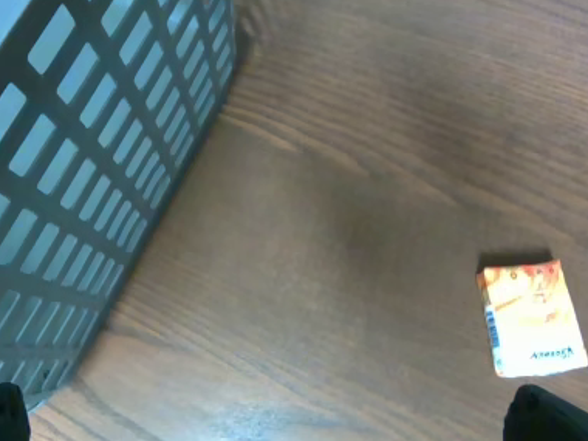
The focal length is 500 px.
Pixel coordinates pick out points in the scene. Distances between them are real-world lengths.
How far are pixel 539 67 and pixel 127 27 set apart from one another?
0.351 meters

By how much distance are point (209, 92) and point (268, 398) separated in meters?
0.229

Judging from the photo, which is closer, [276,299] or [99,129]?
[99,129]

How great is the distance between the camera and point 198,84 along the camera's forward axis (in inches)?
13.36

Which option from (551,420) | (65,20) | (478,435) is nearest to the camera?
(551,420)

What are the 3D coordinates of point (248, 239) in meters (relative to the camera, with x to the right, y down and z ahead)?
(-0.037, 0.015, 0.402)

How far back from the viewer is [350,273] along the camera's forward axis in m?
0.390

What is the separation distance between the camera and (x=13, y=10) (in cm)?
14.4

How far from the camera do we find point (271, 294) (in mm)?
388

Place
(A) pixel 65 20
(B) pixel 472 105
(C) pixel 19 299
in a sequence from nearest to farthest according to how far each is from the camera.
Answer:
(A) pixel 65 20
(C) pixel 19 299
(B) pixel 472 105

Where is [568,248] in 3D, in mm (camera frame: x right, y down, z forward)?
(205, 21, 388)

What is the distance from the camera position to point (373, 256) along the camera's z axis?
393mm

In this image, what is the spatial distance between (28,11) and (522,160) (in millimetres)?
370

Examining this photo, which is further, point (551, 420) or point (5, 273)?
point (5, 273)

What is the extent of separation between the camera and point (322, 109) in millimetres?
432

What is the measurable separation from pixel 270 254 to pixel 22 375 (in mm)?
193

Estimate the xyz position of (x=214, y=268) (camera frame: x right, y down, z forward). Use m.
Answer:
(-0.064, 0.038, 0.396)

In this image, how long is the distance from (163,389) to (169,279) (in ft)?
0.276

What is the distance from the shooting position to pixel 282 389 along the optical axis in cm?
36.7

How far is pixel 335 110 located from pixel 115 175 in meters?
0.216

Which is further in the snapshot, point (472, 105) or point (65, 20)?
point (472, 105)

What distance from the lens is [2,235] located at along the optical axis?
20.0cm

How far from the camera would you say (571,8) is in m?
0.450
